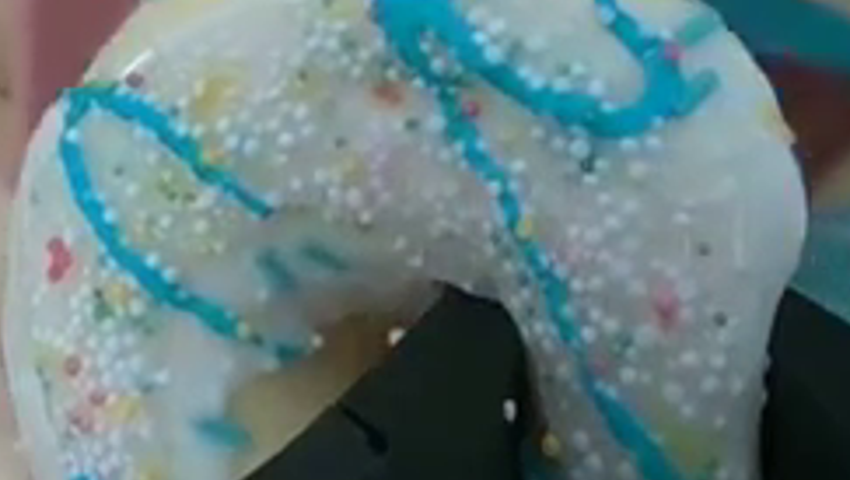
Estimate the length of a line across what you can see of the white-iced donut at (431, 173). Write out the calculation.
Actual size ≈ 6.5 cm
Edges: (10, 272), (774, 316)
Size in the image = √((774 − 10)² + (316 − 272)²) = 765 px
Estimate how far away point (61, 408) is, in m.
0.10
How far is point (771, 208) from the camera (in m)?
0.08
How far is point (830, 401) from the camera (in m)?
0.08
